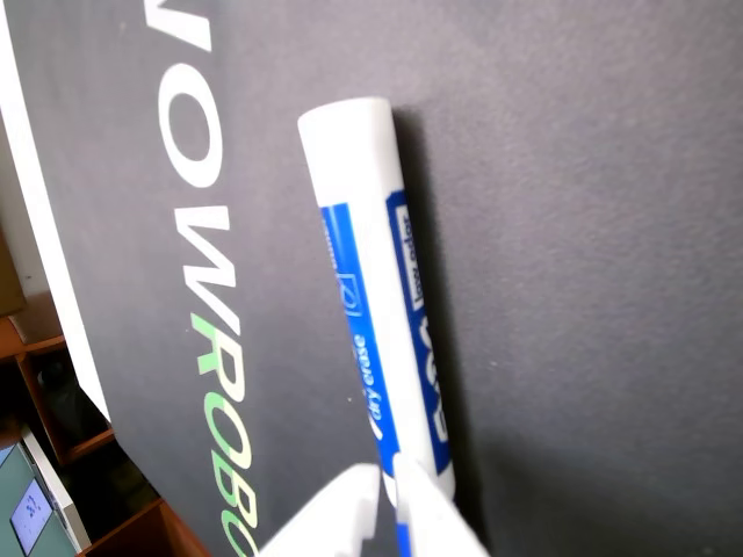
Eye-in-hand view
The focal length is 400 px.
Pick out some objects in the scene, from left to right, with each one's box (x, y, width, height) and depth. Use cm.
1. wooden shelf: [15, 353, 51, 111], 136.7 cm
2. wooden shelf: [63, 428, 52, 36], 140.8 cm
3. blue white dry-erase marker: [298, 97, 157, 407], 7.6 cm

